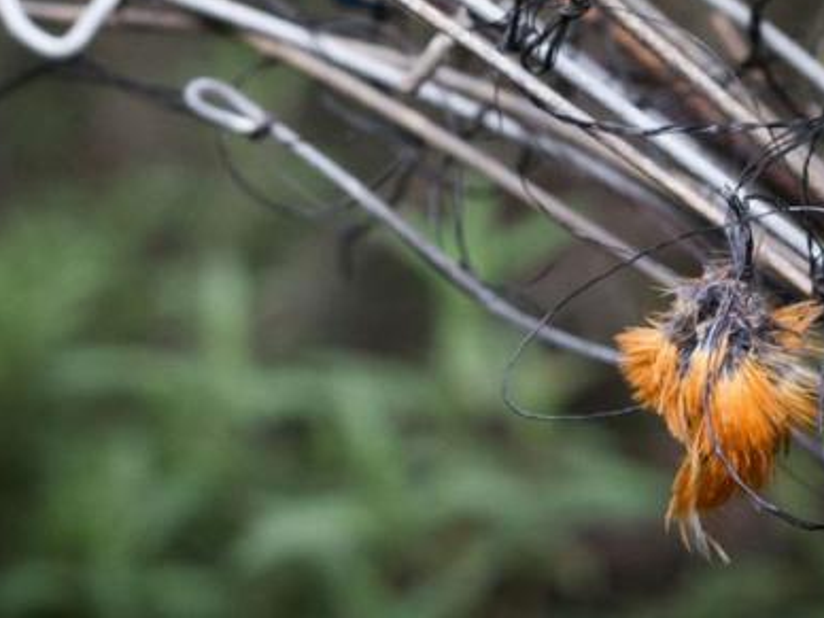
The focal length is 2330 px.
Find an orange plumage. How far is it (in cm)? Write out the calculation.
Location: (723, 389)
Edge pixels: (706, 551), (733, 275)
Size in the image = sqrt((733 - 706)^2 + (551 - 275)^2) = 277 px
True size ≈ 5.8 cm
Depth = focal length * true size / size in the image = 2330 * 5.8 / 277 = 48.8 cm
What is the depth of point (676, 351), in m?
0.490
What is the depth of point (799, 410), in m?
0.490
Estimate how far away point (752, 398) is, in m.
0.480
